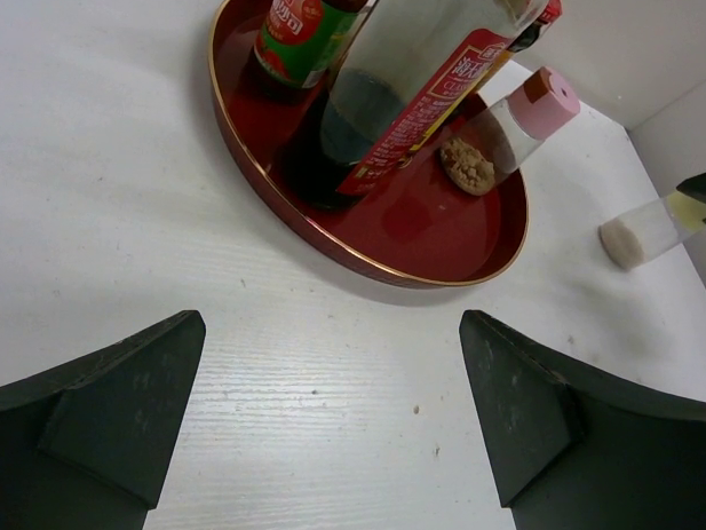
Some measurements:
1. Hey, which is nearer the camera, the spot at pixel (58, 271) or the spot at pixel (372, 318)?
spot at pixel (58, 271)
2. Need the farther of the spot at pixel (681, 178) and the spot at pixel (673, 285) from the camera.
spot at pixel (681, 178)
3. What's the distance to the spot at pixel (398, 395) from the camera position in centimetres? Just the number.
27.5
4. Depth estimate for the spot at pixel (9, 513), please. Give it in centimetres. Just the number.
6.7
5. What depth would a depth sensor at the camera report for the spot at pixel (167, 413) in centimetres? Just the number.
11.9
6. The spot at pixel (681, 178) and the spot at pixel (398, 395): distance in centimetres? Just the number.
73.4
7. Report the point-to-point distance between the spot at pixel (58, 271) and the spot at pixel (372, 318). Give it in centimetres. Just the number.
17.7
